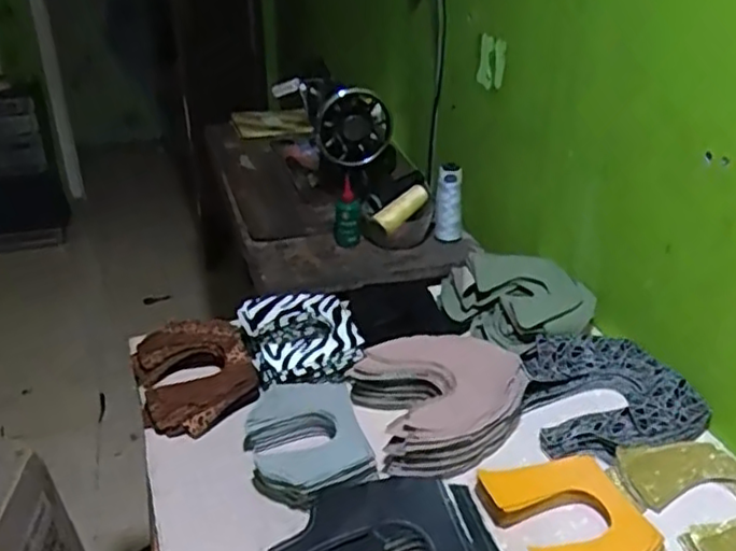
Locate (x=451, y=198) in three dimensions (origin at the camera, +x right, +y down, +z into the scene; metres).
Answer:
(0.136, -0.126, 1.173)

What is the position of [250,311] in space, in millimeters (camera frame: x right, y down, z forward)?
(-153, 47, 931)

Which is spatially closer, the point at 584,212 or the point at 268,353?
the point at 268,353

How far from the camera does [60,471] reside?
1.765 metres

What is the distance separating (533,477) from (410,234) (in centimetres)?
54.9

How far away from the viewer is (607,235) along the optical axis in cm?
96.4

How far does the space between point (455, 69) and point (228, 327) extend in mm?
628

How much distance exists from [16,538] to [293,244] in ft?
2.117

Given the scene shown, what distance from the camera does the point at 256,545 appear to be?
671 millimetres

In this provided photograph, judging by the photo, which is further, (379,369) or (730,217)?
(379,369)

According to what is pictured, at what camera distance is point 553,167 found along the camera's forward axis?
1.035 meters

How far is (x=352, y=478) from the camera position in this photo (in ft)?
2.335

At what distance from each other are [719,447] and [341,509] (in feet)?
1.362

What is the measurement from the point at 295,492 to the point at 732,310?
486mm

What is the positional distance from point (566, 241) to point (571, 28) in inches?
11.59

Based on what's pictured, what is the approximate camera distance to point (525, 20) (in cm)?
105.9

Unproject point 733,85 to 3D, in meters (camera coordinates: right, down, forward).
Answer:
(0.353, -0.183, 0.693)

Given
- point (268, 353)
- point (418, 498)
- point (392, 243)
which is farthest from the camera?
point (392, 243)

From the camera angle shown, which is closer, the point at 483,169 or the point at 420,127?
the point at 483,169

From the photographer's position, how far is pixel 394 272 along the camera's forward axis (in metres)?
1.149

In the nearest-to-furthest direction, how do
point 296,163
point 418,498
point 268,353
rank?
1. point 418,498
2. point 268,353
3. point 296,163

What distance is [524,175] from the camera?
1.136m

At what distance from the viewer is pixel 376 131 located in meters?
1.215
